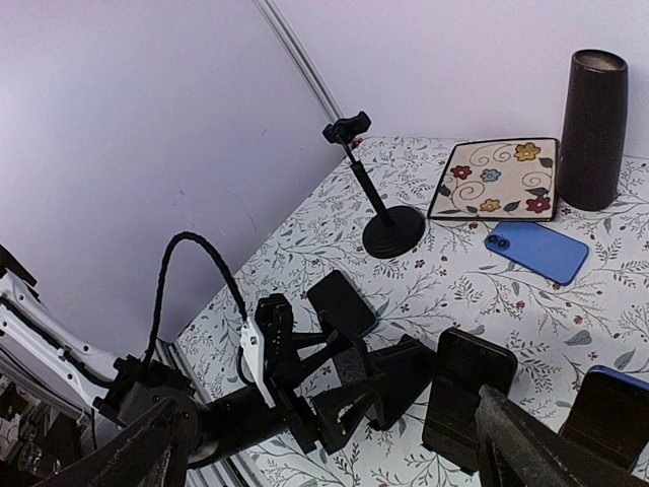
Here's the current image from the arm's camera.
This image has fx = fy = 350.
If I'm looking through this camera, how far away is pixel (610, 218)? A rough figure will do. 15 inches
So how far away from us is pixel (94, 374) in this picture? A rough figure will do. 10 inches
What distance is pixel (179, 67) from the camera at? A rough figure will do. 25 inches
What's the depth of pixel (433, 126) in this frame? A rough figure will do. 28 inches
